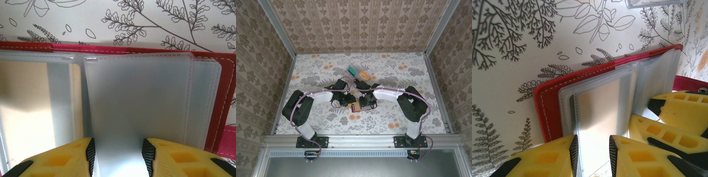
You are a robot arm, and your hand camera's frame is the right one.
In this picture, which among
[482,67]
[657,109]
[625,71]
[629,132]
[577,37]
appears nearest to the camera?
[482,67]

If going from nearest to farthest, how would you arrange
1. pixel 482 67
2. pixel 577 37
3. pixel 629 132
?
pixel 482 67 < pixel 577 37 < pixel 629 132

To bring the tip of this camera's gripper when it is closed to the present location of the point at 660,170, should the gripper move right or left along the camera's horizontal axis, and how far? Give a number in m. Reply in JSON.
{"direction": "right", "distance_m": 0.026}

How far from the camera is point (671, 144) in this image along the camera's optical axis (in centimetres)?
9.4

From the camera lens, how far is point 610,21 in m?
0.089

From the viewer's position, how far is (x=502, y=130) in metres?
0.074

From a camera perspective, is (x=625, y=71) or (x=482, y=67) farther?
(x=625, y=71)

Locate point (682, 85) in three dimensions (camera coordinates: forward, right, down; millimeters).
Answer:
(182, 117, -4)

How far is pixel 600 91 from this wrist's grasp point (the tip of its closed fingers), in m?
0.032

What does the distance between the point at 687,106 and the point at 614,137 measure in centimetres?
9.3

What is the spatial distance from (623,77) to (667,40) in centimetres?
7.4

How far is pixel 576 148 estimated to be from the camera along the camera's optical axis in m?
0.087

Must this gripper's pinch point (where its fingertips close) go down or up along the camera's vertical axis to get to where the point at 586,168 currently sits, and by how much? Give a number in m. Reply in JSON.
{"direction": "down", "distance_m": 0.033}

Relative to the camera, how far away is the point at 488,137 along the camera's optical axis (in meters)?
0.072

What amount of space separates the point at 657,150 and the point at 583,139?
2.03 inches

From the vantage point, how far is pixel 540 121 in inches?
3.15

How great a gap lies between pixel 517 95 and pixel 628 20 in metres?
0.084

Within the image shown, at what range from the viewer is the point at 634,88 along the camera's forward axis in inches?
4.81

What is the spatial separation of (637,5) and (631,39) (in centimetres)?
2.2

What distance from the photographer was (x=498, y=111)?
7.0 cm

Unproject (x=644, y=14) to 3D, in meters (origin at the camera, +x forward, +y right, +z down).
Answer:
(0.105, 0.039, -0.055)

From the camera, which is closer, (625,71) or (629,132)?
(625,71)

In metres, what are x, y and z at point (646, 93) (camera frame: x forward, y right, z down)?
(0.143, 0.056, 0.004)

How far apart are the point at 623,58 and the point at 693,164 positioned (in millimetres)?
78

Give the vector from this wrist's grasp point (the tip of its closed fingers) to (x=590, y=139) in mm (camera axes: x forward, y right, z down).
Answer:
(14, -3, 3)

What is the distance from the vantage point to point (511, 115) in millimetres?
74

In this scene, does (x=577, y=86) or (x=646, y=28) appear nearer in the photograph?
(x=577, y=86)
